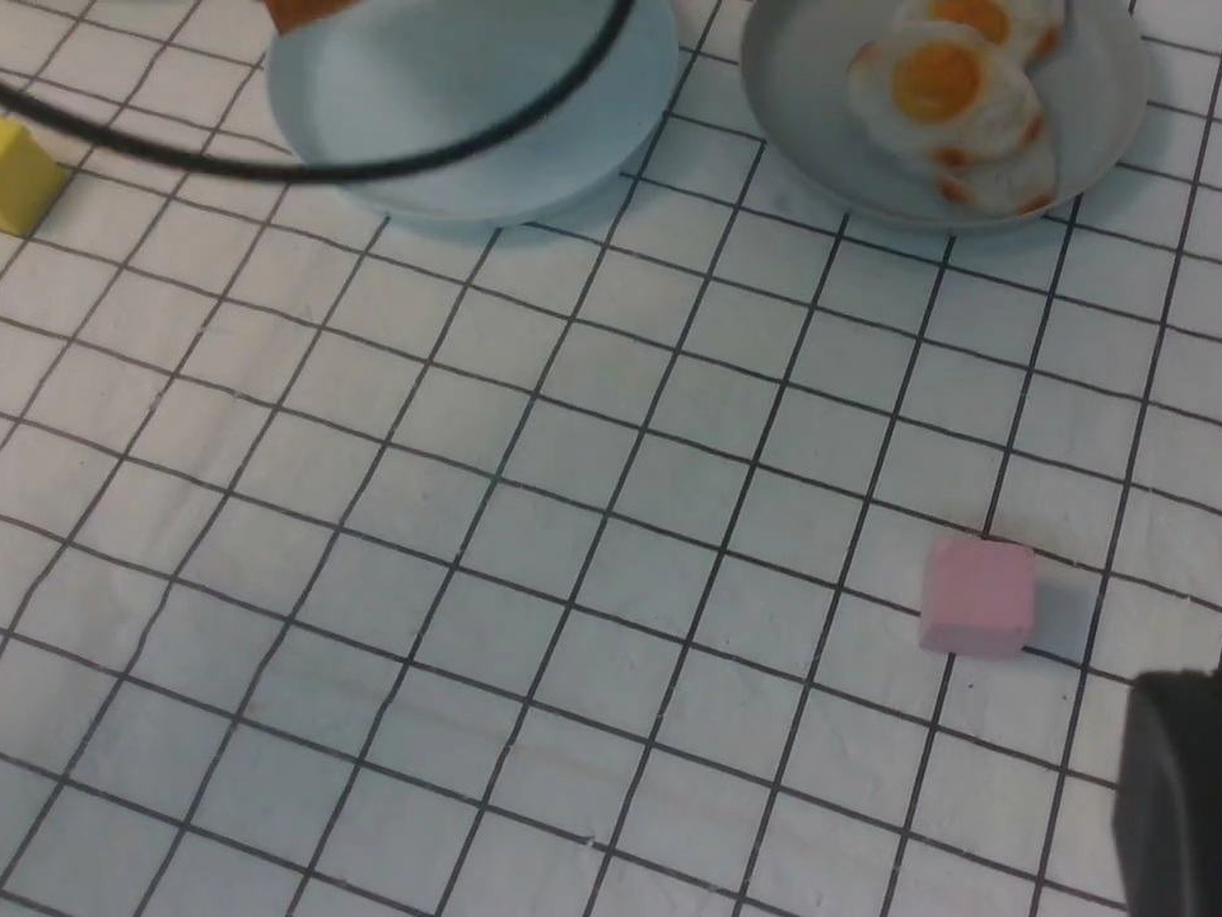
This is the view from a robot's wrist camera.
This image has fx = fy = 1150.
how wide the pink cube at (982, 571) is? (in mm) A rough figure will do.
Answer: 38
